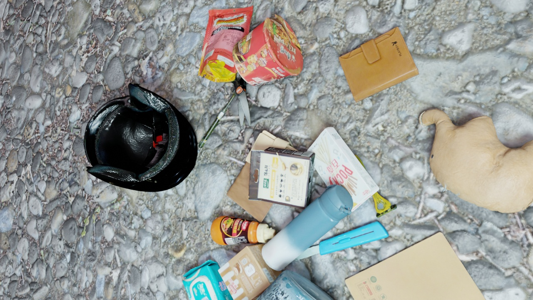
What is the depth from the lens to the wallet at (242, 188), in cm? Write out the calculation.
Edges: (236, 178), (271, 207)
Actual size across the line of sight: about 10.5 cm
Apparent size = sqrt((271 - 236)^2 + (207 - 178)^2) = 45 px
Focal length: about 380 px
Distance = focal length * actual size / apparent size = 380 * 10.5 / 45 = 88.7 cm
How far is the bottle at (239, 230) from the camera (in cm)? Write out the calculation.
Edges: (210, 230), (275, 230)
Actual size across the line of sight: about 14.5 cm
Apparent size = 275 - 210 = 65 px
Distance = focal length * actual size / apparent size = 380 * 14.5 / 65 = 84.8 cm
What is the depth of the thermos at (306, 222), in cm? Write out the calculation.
Edges: (267, 265), (348, 192)
Actual size across the line of sight: about 21.7 cm
Apparent size = sqrt((348 - 267)^2 + (265 - 192)^2) = 109 px
Distance = focal length * actual size / apparent size = 380 * 21.7 / 109 = 75.7 cm
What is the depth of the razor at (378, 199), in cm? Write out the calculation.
Edges: (355, 154), (378, 217)
Actual size across the line of sight: about 13.1 cm
Apparent size = sqrt((378 - 355)^2 + (217 - 154)^2) = 67 px
Distance = focal length * actual size / apparent size = 380 * 13.1 / 67 = 74.3 cm
